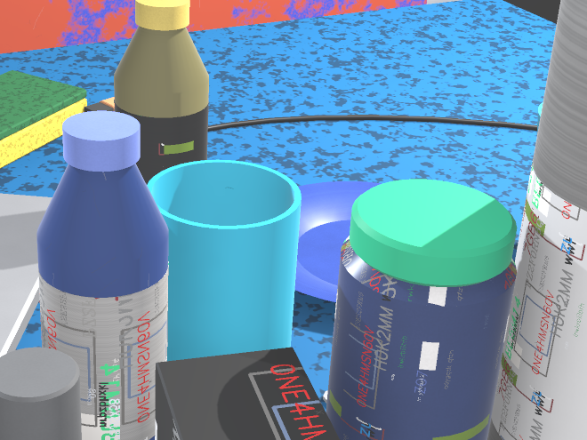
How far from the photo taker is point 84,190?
0.439 metres

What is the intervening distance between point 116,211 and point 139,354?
2.55 inches

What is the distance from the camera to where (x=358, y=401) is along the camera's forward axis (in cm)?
42.7

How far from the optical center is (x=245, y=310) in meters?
0.528

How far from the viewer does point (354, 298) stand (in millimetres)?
413

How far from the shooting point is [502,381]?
18.28 inches

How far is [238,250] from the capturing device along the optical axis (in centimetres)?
51.1

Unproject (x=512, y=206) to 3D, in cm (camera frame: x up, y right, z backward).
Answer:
(0.9, 14.6, -75.4)

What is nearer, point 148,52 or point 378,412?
point 378,412

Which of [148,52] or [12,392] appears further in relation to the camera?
[148,52]

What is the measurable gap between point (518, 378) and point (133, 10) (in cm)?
78.4

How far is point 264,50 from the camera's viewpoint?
1003mm

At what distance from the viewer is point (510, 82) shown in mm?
968

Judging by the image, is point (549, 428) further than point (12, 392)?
Yes

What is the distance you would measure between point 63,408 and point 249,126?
46.3 cm

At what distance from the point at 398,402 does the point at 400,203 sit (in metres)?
0.074

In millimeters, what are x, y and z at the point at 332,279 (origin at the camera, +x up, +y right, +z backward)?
(-34, 22, -646)

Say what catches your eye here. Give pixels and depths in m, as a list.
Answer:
- mug (229, 264): 0.514 m
- jar (421, 315): 0.399 m
- bottle (106, 277): 0.444 m
